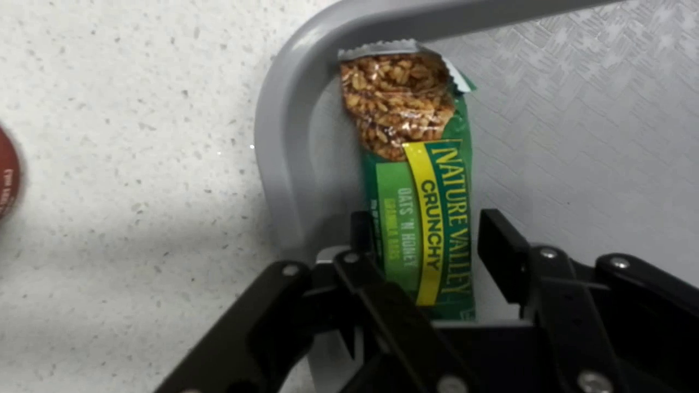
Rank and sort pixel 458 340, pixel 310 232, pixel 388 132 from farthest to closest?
pixel 310 232
pixel 388 132
pixel 458 340

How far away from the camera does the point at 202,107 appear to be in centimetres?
17.1

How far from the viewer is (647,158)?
0.18 m

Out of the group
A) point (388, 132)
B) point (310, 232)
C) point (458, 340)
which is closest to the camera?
point (458, 340)

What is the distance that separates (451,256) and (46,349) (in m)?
0.19

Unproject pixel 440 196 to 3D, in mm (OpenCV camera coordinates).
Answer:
(34, 2, 153)

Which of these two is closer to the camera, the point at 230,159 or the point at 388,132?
the point at 388,132

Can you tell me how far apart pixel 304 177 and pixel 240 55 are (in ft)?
0.19

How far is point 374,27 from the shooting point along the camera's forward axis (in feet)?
0.51

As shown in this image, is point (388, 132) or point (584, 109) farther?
point (584, 109)

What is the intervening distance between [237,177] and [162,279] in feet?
0.19

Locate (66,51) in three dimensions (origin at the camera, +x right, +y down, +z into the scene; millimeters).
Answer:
(-119, -59, 166)

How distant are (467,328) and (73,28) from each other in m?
0.19

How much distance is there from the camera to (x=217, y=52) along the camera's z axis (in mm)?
168

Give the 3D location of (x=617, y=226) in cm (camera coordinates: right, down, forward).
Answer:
(12.2, 1.6, 18.4)

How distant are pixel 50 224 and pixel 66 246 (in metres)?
0.01

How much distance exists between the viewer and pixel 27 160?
171 millimetres

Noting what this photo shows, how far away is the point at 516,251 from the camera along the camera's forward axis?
12.6 cm

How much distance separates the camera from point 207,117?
172 millimetres

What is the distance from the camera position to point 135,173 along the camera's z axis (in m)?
0.17

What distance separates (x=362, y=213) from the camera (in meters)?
0.16

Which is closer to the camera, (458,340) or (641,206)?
(458,340)

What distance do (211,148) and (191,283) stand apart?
6.3cm
